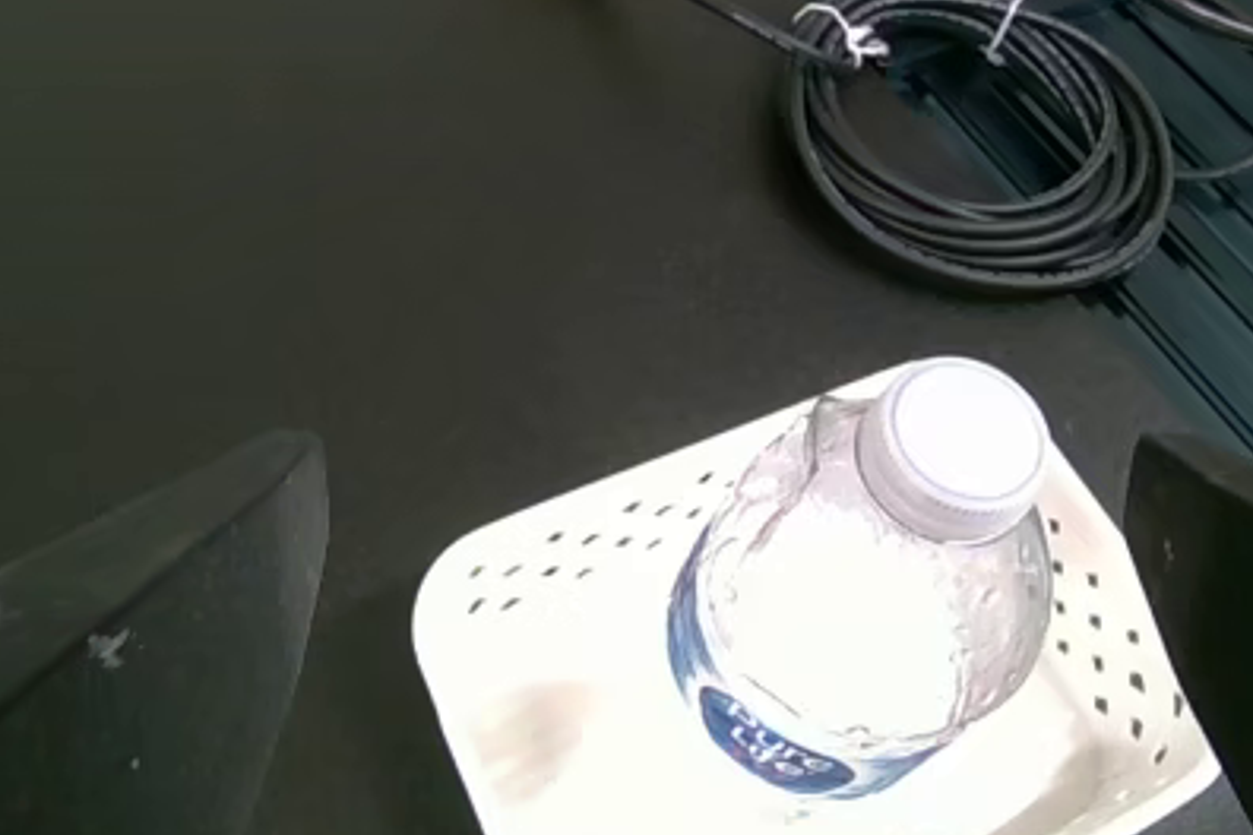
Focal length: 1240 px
**Question:** how wide is the bottle seen at <868, 586>, more than 0.1 metres? Reply YES or NO.
**Answer:** NO

